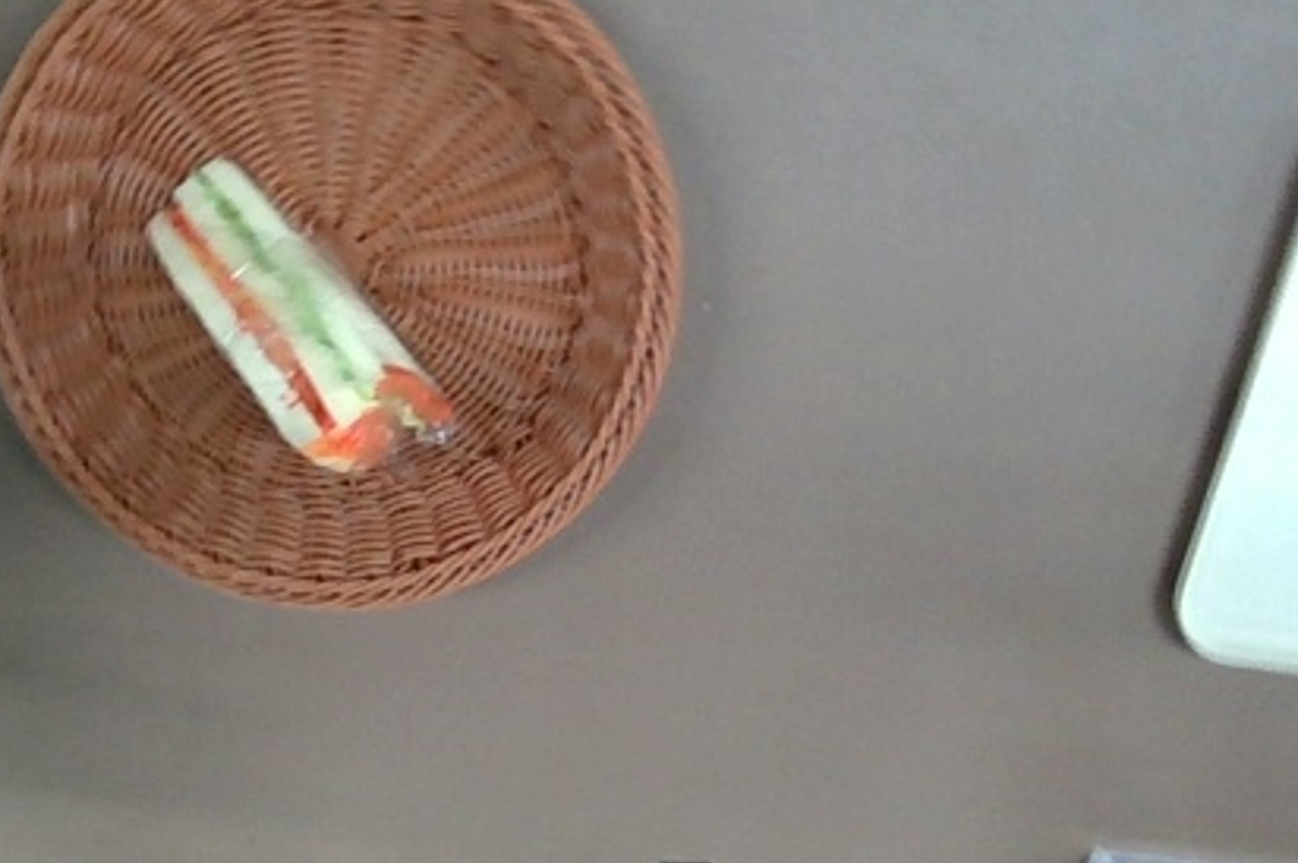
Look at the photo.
- At the same range, which of the reddish-brown wicker basket at (530, 451) or the wedge at (294, 313) would return fewer points to a depth camera?
- The wedge
- If I'm setting the reddish-brown wicker basket at (530, 451) down, will it need more room than the wedge at (294, 313)?
- Yes
